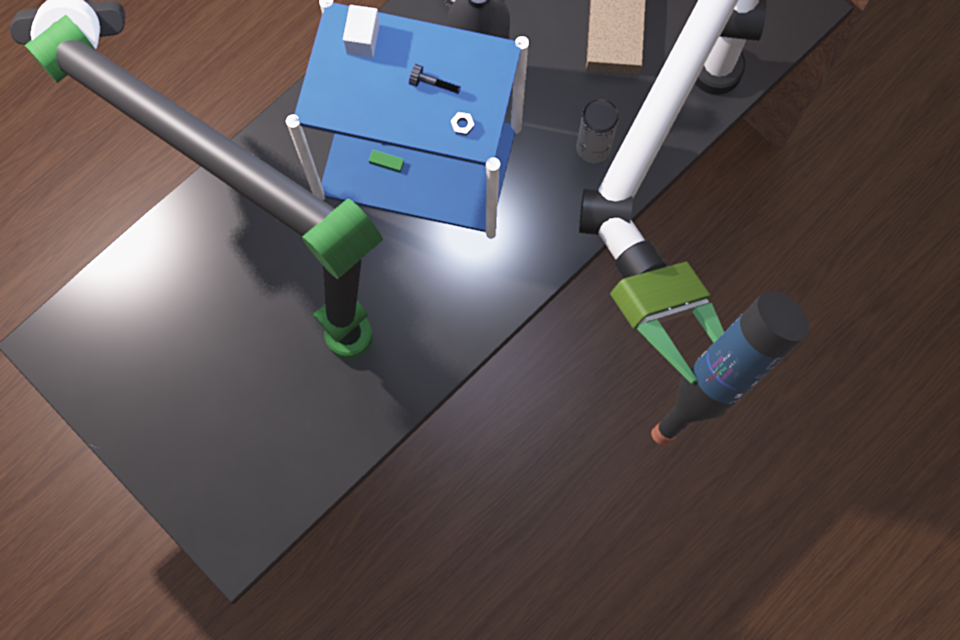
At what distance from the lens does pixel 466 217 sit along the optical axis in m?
2.036

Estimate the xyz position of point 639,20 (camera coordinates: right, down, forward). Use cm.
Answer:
(24.8, -46.6, 208.9)

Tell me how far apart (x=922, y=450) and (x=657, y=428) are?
0.959 m

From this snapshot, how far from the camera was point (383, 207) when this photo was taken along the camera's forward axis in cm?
203.9

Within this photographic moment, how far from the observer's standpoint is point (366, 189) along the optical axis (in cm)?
204.6

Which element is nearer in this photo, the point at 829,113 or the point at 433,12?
the point at 433,12

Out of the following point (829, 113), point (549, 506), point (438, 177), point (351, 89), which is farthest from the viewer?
point (829, 113)

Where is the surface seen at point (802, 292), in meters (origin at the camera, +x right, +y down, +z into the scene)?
(0.645, -0.055, 2.683)

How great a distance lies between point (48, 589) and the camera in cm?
254.4

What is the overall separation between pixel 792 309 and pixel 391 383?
61.3 centimetres

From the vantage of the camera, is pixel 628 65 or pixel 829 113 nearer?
pixel 628 65

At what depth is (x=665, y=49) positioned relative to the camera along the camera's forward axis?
211.7cm

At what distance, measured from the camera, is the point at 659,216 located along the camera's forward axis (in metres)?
2.721

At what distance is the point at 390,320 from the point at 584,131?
1.318 feet

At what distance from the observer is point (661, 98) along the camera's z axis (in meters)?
1.839

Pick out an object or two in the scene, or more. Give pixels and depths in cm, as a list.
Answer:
- block (361,31): 174.2 cm
- bolt (430,80): 175.5 cm

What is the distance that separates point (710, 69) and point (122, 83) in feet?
3.194

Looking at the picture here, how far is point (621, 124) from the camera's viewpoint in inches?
82.15
